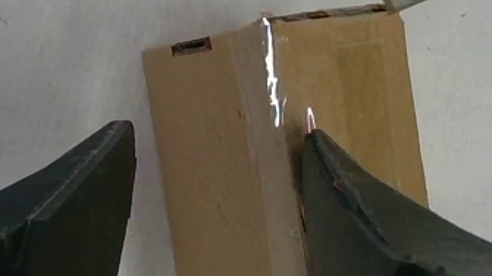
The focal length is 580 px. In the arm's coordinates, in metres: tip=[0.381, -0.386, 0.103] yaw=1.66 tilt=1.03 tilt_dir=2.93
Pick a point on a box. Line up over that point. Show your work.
Box: pixel (235, 97)
Going straight down, the gripper lands at: (125, 132)
Offset right in the picture ≈ 0.015 m
Offset up in the picture ≈ 0.012 m
Picture right, in the arm's axes = (cos(yaw), sin(yaw)) = (cos(1.66), sin(1.66)) = (-0.089, 0.996)
Picture up, in the arm's axes = (-sin(yaw), cos(yaw)) = (-0.996, -0.089)
Move = offset right × picture right + offset up × picture up = 0.015 × (-0.089, 0.996) + 0.012 × (-0.996, -0.089) = (-0.013, 0.014) m
New position = tip + move = (0.381, -0.386) + (-0.013, 0.014) = (0.368, -0.372) m
Distance to move = √((-0.013)² + 0.014²) = 0.019 m
Lined up to begin with (within 0.02 m)? 0.019 < 0.02, so yes
